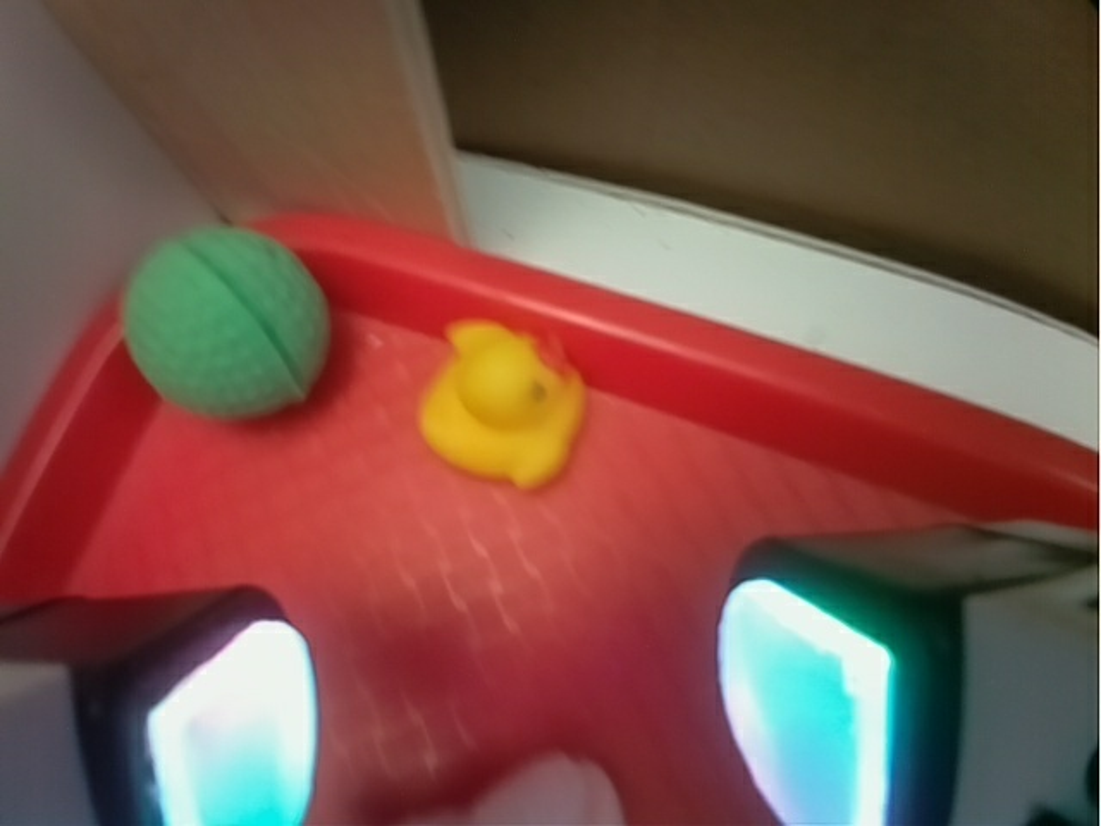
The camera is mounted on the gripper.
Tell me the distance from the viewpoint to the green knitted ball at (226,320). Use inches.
Roughly 4.2 inches from the viewpoint.
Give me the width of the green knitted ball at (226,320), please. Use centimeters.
Looks like 4.0 centimeters.
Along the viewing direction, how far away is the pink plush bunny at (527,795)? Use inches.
Estimated at 3.4 inches.
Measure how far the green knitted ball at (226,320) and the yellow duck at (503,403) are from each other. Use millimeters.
It comes to 55 millimeters.
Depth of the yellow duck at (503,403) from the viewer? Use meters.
The yellow duck at (503,403) sits about 0.106 meters away.
